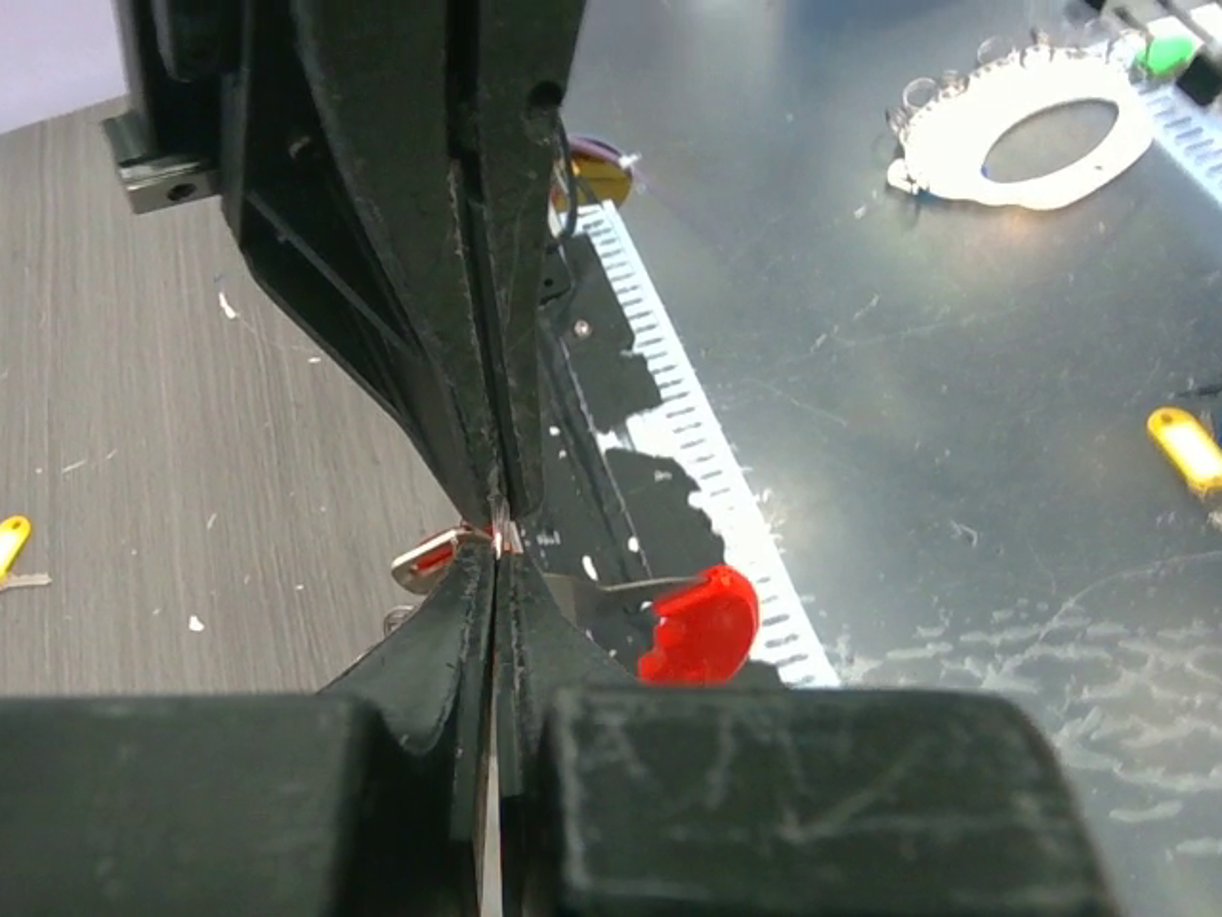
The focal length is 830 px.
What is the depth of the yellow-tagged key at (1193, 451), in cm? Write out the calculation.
Actual size: about 4.9 cm
Opposite edges: (1161, 408), (1221, 488)
Size in the image = sqrt((1221 - 1161)^2 + (488 - 408)^2) = 100 px
Distance = focal length * actual size / size in the image = 830 * 4.9 / 100 = 40.7 cm
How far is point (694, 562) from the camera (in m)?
0.439
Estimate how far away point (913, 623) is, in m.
0.406
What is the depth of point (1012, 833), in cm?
3.1
